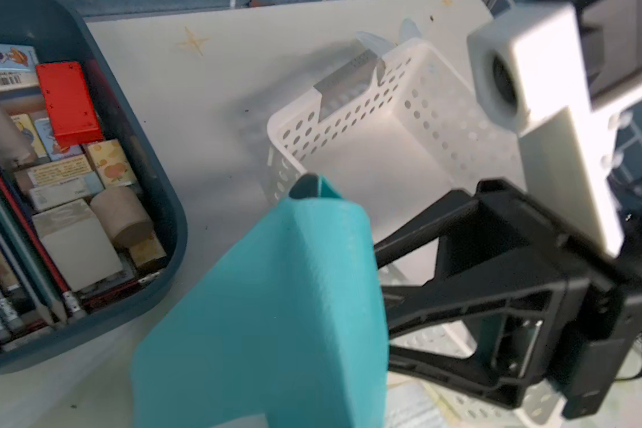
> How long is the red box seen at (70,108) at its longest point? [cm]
I'd say 6.4 cm.
